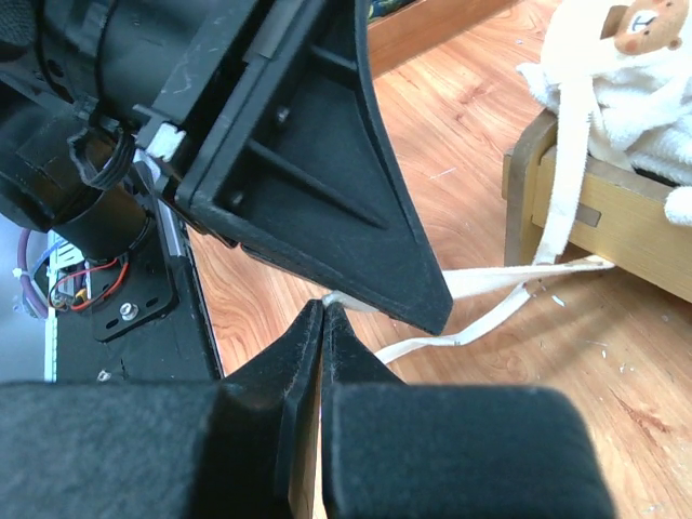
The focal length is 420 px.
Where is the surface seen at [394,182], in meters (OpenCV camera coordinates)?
(0.016, -0.023, 0.129)

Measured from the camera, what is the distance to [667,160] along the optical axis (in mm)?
165

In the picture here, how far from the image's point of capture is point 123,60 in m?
0.13

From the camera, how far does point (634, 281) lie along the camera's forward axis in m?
0.25

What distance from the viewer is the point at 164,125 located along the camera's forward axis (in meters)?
0.11

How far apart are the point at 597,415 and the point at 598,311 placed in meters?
0.06

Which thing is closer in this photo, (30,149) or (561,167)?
(561,167)

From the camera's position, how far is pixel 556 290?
258mm

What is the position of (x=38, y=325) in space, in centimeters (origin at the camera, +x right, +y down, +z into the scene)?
(-26.0, 5.9, 35.5)

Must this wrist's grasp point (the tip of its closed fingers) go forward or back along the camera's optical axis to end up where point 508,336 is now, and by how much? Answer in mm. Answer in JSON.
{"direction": "forward", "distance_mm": 102}

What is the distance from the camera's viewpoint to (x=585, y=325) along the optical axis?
0.24 m

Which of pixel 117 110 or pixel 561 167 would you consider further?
pixel 561 167

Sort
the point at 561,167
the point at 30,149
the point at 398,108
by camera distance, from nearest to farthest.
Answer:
the point at 561,167 < the point at 30,149 < the point at 398,108

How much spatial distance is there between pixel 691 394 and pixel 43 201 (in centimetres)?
39.2

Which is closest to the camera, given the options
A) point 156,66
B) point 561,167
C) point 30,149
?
point 156,66

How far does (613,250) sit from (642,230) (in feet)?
0.07

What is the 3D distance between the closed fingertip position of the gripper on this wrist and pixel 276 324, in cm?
15.8

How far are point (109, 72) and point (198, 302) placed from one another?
226 millimetres

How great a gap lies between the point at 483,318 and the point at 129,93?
219mm

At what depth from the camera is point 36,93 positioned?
6.21 inches

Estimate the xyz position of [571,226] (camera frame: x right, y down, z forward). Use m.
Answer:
(0.105, -0.014, 0.192)

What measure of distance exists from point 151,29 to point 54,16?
32mm

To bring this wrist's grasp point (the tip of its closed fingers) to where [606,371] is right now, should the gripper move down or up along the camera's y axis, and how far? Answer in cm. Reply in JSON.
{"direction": "down", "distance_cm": 4.3}

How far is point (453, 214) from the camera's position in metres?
0.31

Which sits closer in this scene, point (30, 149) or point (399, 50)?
point (30, 149)

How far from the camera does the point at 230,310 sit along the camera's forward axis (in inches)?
12.46

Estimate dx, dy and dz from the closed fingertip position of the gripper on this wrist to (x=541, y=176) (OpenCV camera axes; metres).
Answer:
(0.100, -0.057, 0.049)
